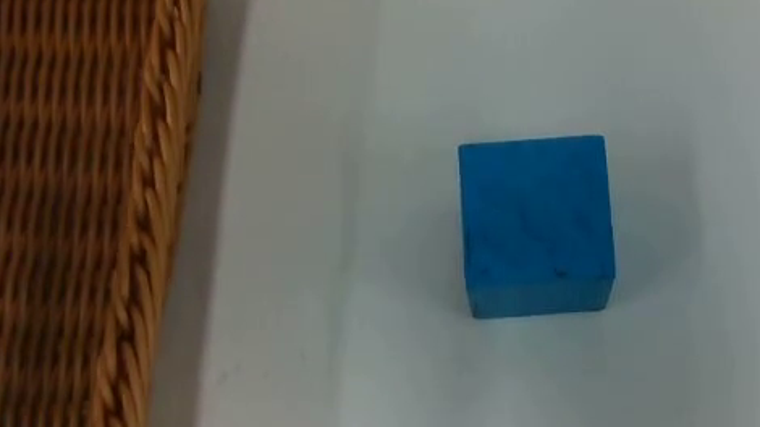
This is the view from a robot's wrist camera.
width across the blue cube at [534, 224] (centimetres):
5
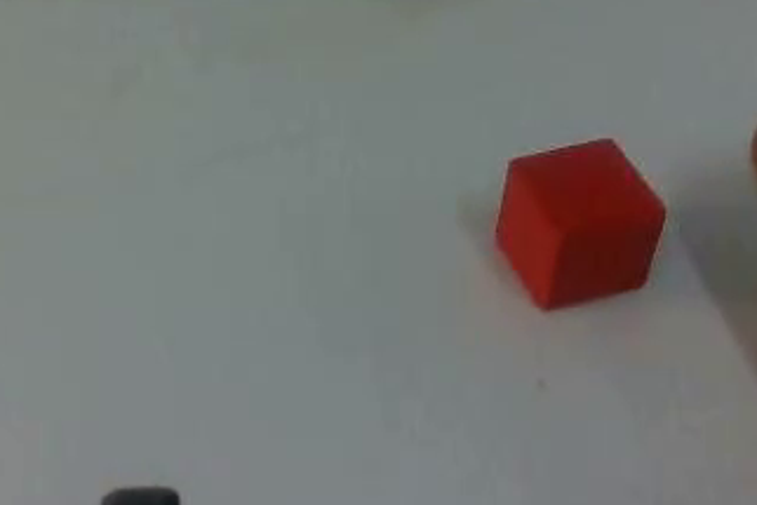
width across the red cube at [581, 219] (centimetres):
8
